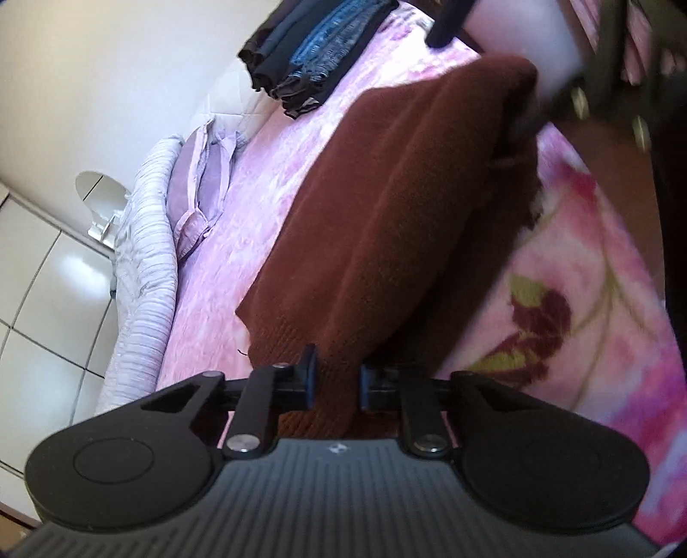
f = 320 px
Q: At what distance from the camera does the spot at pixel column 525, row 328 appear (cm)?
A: ~11.7 cm
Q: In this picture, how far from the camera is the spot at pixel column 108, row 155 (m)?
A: ~1.251 m
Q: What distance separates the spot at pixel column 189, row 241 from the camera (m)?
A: ~0.869 m
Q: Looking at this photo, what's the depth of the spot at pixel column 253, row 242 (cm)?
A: ~48.8 cm
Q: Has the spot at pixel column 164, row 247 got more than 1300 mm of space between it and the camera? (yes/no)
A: no
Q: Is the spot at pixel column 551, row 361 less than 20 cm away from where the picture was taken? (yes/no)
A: yes
